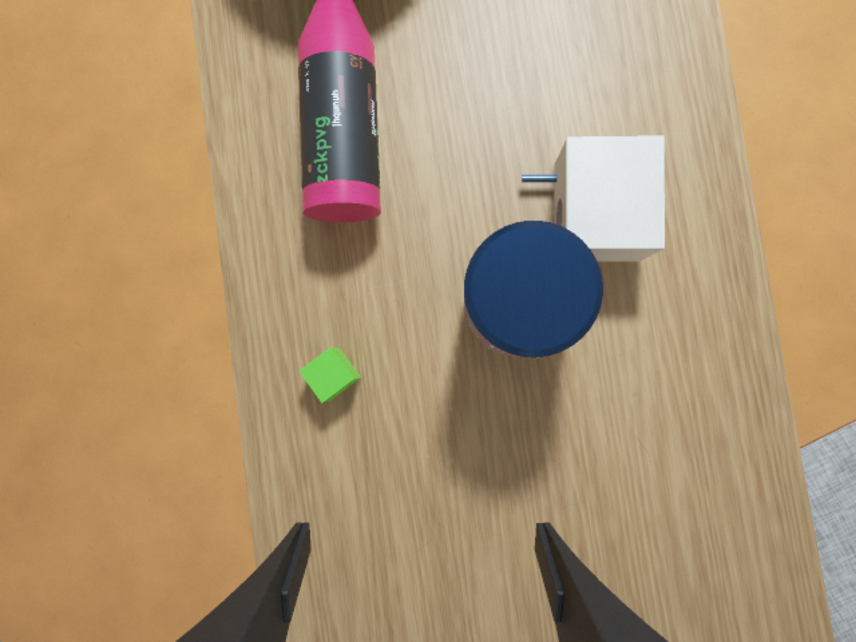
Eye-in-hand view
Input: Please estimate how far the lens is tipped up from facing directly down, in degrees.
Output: 5 degrees
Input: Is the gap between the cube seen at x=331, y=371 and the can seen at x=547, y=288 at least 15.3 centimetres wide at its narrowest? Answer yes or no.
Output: no
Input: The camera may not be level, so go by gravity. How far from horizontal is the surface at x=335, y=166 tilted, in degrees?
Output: 4 degrees
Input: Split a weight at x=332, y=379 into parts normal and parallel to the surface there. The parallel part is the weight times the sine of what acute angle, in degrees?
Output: 0 degrees
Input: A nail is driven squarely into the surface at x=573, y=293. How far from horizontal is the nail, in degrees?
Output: 90 degrees
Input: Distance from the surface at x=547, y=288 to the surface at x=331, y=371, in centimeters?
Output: 16.6 centimetres
